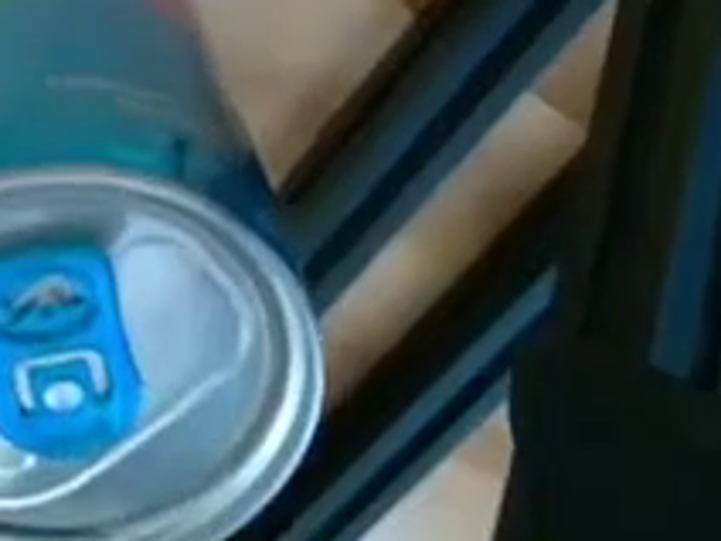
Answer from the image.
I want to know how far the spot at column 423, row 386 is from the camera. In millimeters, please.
272 mm
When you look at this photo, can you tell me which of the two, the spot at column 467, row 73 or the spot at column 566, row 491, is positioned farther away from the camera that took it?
the spot at column 467, row 73
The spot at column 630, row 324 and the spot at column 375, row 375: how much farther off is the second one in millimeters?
141 mm
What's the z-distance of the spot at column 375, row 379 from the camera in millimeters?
280 mm
